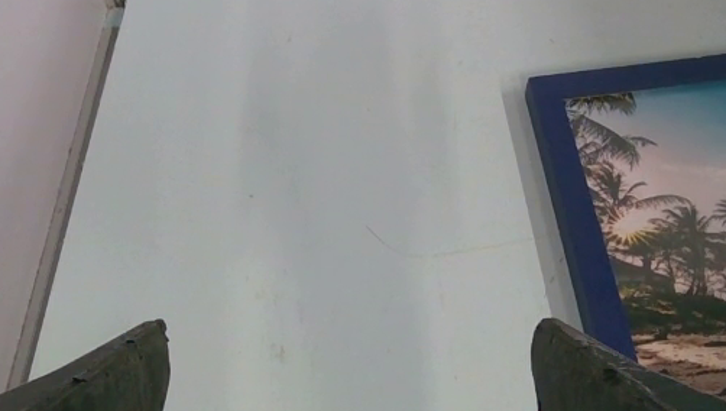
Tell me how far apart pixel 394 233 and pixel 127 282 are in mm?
191

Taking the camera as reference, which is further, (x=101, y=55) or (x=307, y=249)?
(x=101, y=55)

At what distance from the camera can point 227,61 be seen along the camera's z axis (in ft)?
1.801

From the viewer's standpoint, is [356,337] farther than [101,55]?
No

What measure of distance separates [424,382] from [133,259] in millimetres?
226

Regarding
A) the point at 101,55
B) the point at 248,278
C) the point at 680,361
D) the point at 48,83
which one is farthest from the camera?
the point at 101,55

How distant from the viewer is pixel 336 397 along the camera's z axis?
368 millimetres

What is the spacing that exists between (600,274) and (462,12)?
0.269m

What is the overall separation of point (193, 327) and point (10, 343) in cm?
16.2

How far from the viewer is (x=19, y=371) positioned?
0.440 metres

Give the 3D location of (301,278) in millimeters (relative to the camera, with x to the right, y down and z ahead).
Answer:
(-42, 50, 418)

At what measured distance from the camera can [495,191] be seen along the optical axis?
43.8cm

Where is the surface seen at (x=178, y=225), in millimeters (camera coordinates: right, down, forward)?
(-136, 15, 456)

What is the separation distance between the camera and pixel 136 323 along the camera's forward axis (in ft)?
1.361

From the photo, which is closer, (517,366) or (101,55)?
(517,366)

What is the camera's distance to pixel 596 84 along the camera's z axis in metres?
0.471

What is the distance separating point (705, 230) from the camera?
0.393m

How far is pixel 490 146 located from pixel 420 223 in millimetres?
83

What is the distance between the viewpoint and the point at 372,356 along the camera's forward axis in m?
0.381

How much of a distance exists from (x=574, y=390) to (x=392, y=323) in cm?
27.7

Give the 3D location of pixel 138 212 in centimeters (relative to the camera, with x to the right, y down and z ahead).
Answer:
(-17.0, 0.5, 46.8)

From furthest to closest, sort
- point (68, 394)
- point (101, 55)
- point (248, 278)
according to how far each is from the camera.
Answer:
point (101, 55) → point (248, 278) → point (68, 394)

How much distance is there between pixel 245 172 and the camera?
0.476 m
